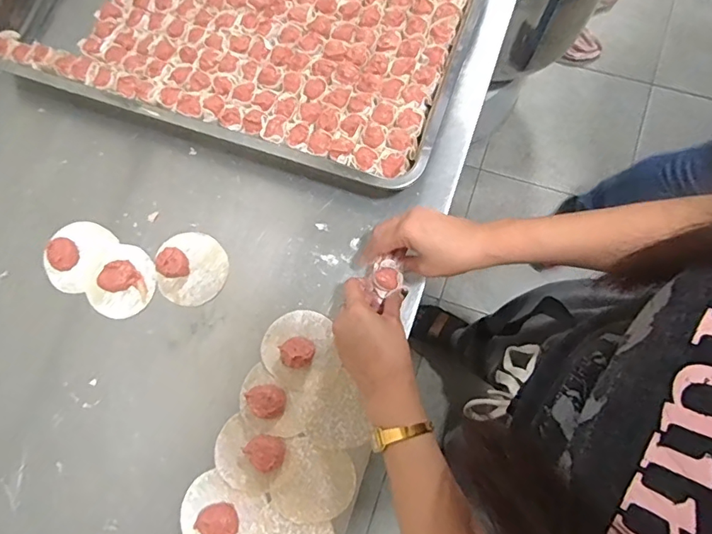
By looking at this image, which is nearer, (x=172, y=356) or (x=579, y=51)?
(x=172, y=356)

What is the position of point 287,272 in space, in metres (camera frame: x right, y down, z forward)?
(-0.077, 0.007, 0.552)

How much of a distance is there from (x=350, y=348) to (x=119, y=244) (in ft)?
1.018

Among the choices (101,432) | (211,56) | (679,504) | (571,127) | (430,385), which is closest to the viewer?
(679,504)

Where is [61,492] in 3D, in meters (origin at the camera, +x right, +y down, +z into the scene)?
(-0.308, 0.236, 0.515)

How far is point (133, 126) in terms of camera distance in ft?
1.996

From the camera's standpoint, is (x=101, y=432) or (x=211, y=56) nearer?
(x=101, y=432)

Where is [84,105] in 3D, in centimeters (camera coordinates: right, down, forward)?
(-33.9, -20.2, 61.6)

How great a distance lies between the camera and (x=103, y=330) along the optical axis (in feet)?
1.805

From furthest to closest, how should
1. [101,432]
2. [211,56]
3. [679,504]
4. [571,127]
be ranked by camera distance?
[571,127], [211,56], [101,432], [679,504]

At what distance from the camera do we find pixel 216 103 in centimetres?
57.1

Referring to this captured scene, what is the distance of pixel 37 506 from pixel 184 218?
0.338 meters

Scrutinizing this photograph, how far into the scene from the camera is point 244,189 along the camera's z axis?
0.582 m

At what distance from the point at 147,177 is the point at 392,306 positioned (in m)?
0.335

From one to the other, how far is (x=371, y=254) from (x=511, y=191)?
1.006m

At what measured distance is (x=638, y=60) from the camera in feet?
4.731

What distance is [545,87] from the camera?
144.3 cm

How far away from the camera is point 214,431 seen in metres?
0.520

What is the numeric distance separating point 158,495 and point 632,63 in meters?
1.611

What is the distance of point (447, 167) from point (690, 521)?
17.73 inches

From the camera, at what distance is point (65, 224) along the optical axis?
580 millimetres

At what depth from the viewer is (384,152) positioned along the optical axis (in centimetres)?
54.6

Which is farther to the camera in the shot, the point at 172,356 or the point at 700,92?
the point at 700,92
